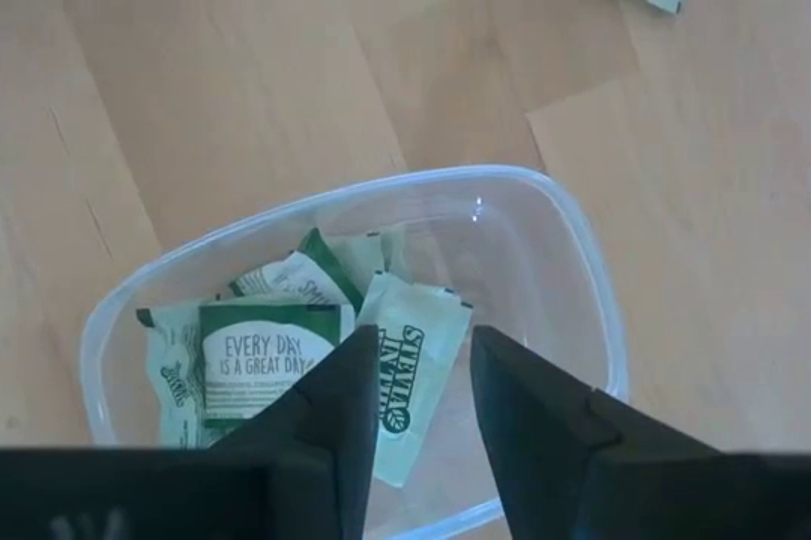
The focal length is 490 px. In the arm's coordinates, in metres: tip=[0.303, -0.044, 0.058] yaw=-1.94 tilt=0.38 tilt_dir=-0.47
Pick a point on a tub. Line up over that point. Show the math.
Tub: at (577, 242)
Where the gripper would land: (402, 332)
Error right in the picture ~ 0.047 m
Error up in the picture ~ 0.027 m
Picture right, in the arm's axes = (cos(yaw), sin(yaw)) = (cos(-1.94), sin(-1.94)) = (-0.361, -0.933)
Picture up, in the arm's axes = (-sin(yaw), cos(yaw)) = (0.933, -0.361)
Move = error right * picture right + error up * picture up = 0.047 * (-0.361, -0.933) + 0.027 * (0.933, -0.361) = (0.008, -0.054) m
New position = tip + move = (0.303, -0.044) + (0.008, -0.054) = (0.311, -0.098) m
Distance to move = sqrt(0.008**2 + (-0.054)**2) = 0.055 m
Already lined up (within 0.02 m)? 0.055 >= 0.02, so no
